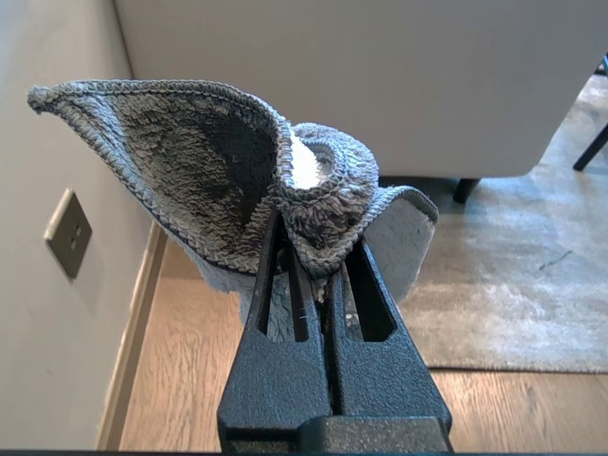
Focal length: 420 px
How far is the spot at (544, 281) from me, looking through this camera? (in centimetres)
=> 97.7 cm
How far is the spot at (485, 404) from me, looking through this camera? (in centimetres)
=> 79.3 cm
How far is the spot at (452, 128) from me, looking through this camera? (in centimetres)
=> 87.3 cm
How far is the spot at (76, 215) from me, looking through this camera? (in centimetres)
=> 54.2 cm
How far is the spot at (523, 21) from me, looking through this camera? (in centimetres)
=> 71.8 cm
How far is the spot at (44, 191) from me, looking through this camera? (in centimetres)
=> 46.7 cm
